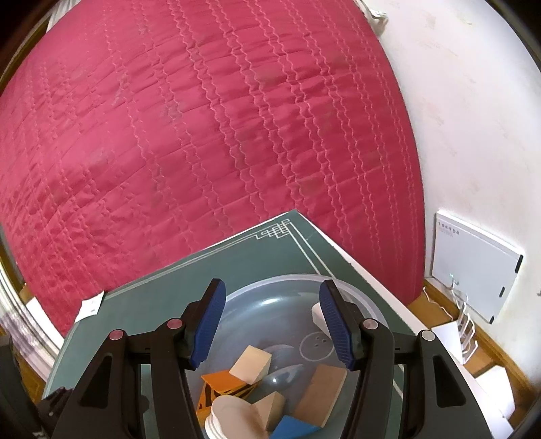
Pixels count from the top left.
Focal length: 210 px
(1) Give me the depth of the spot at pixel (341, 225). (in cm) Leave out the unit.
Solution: 57.2
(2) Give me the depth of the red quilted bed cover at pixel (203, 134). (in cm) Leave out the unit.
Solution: 43.1
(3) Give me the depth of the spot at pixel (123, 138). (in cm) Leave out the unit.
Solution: 38.5
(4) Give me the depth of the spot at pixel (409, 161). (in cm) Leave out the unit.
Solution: 56.0
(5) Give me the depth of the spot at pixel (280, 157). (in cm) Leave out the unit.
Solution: 48.8
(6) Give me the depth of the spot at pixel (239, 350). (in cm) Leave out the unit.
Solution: 21.6
